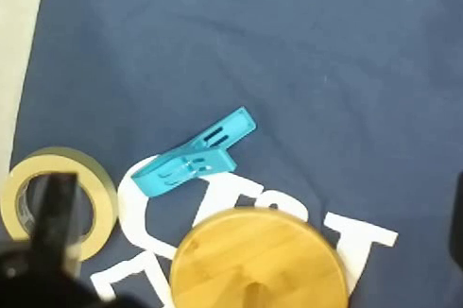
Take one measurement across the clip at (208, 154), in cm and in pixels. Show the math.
Real size ≈ 12.0 cm
Edges: (143, 192), (254, 129)
Apparent size = √((254 − 143)² + (192 − 129)²) = 128 px
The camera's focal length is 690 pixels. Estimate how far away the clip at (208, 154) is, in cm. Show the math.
Depth = focal length × real size / apparent size = 690 × 12.0 / 128 = 64.7 cm
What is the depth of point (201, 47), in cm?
59.7
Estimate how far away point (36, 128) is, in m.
0.67
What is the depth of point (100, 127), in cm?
65.5
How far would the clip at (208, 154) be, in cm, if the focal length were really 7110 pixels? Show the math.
Depth = focal length × real size / apparent size = 7110 × 12.0 / 128 = 666.6 cm
